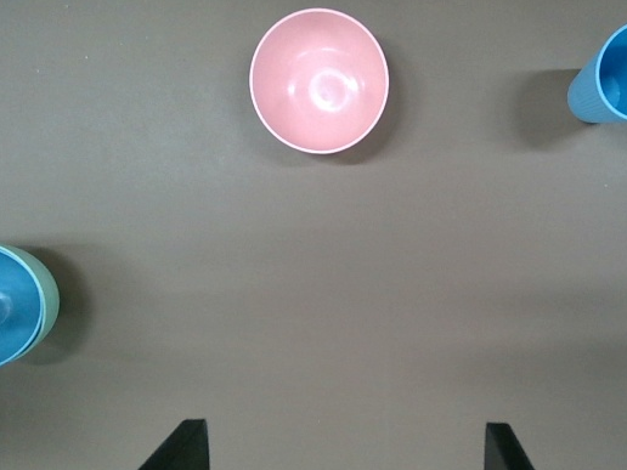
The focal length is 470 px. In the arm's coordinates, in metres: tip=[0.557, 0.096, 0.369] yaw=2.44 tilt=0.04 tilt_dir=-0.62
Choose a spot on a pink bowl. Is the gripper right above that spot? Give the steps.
Pink bowl: pixel (318, 71)
Going straight down, the gripper lands at: (383, 275)
Offset right in the picture ≈ -0.064 m
Offset up in the picture ≈ 0.218 m
Picture right, in the arm's axes = (cos(yaw), sin(yaw)) = (cos(2.44), sin(2.44)) = (-0.764, 0.645)
Picture up, in the arm's axes = (-sin(yaw), cos(yaw)) = (-0.645, -0.764)
Move = offset right * picture right + offset up * picture up = -0.064 * (-0.764, 0.645) + 0.218 * (-0.645, -0.764) = (-0.092, -0.208) m
New position = tip + move = (0.557, 0.096) + (-0.092, -0.208) = (0.465, -0.112) m
Distance to move = sqrt((-0.092)^2 + (-0.208)^2) = 0.227 m
Lined up (within 0.02 m)? 0.227 >= 0.02, so no
